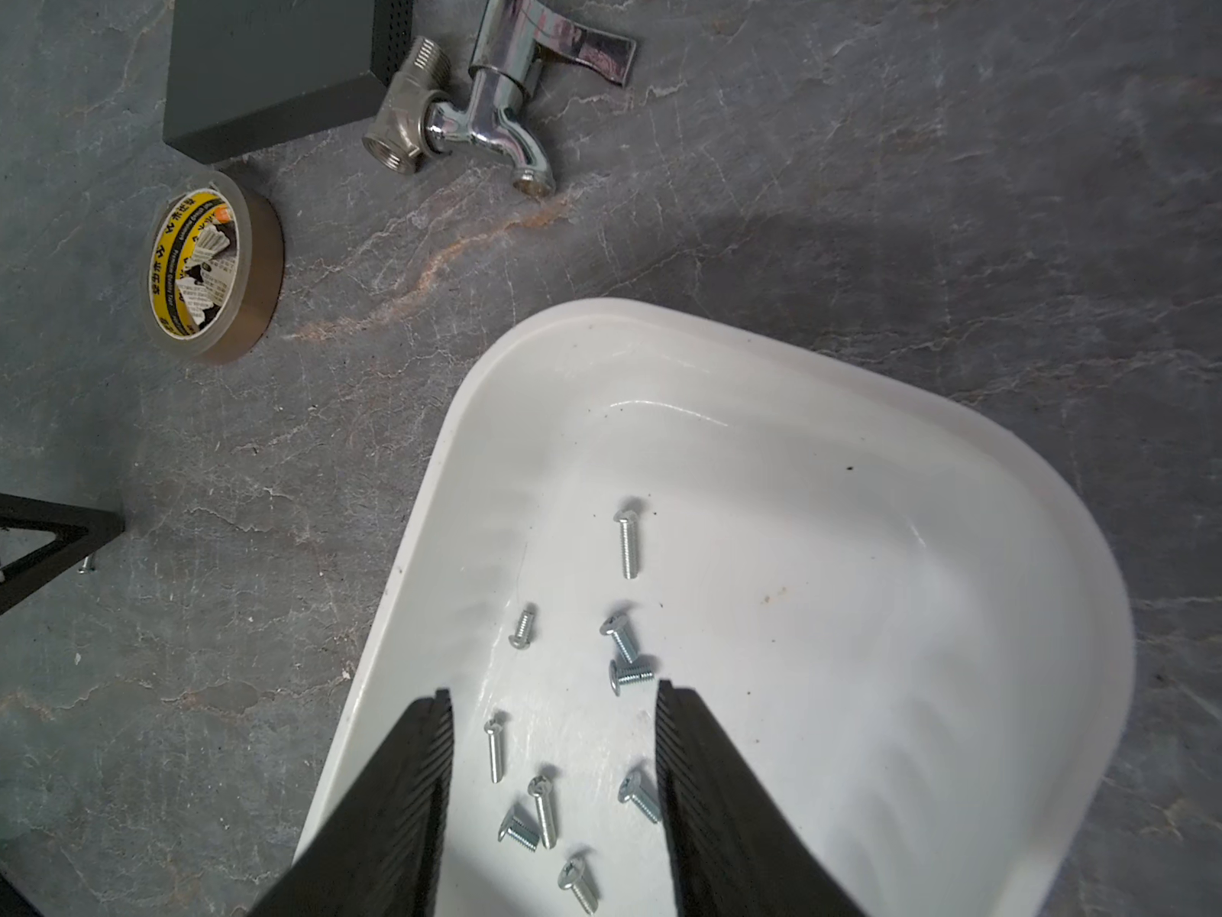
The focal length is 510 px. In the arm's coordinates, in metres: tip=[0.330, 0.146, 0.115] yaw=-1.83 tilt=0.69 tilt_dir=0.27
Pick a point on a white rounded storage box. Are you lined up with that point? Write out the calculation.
White rounded storage box: pixel (943, 491)
Where the gripper would land if lowered vertically: (665, 624)
Gap right in the image ≈ 0.079 m
Gap up in the image ≈ 0.044 m
Image right, in the arm's axes = (cos(yaw), sin(yaw)) = (cos(-1.83), sin(-1.83)) = (-0.256, -0.967)
Image up, in the arm's axes = (-sin(yaw), cos(yaw)) = (0.967, -0.256)
Move = gap right × image right + gap up × image up = 0.079 × (-0.256, -0.967) + 0.044 × (0.967, -0.256) = (0.022, -0.088) m
New position = tip + move = (0.330, 0.146) + (0.022, -0.088) = (0.352, 0.058) m
Distance to move = √(0.022² + (-0.088)²) = 0.091 m
Lined up (within 0.02 m)? 0.091 ≥ 0.02, so no
